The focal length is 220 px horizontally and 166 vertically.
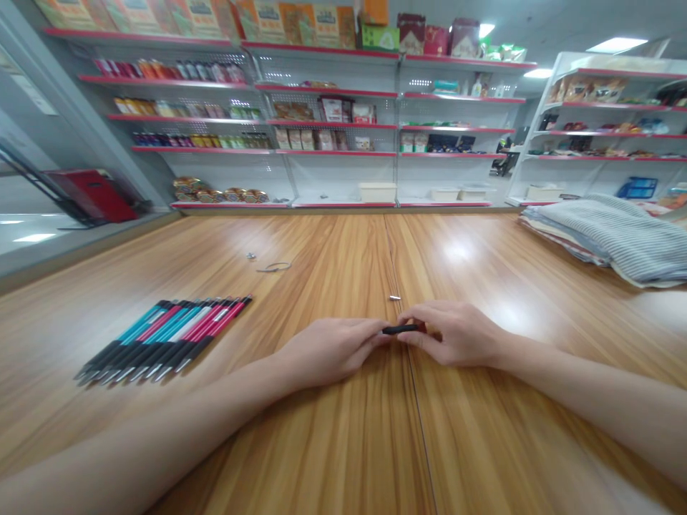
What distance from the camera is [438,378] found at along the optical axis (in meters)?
0.219

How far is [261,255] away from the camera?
1.729ft

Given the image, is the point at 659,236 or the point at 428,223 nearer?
the point at 659,236

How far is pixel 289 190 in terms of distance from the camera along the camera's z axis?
2.923 metres

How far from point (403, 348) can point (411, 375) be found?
1.54 inches

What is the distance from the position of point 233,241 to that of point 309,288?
12.17 inches

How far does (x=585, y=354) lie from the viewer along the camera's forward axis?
0.204 meters

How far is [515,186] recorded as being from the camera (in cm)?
244.3

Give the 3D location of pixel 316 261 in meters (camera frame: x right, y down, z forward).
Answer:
(-0.050, 0.010, 0.482)

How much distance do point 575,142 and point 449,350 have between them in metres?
3.493

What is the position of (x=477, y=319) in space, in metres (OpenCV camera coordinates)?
(0.139, 0.088, 0.206)

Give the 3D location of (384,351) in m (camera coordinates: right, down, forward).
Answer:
(0.049, 0.150, 0.262)

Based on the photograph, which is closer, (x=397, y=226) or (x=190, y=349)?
(x=190, y=349)

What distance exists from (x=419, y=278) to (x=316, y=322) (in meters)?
0.209

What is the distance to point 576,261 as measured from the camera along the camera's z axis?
0.362m

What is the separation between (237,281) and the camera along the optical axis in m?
0.443

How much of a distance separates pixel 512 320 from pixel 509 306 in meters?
0.033

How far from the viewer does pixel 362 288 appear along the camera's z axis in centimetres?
37.9

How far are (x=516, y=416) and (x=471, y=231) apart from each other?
0.524m

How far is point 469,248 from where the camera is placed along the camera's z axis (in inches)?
18.38

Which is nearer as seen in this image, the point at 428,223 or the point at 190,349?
the point at 190,349
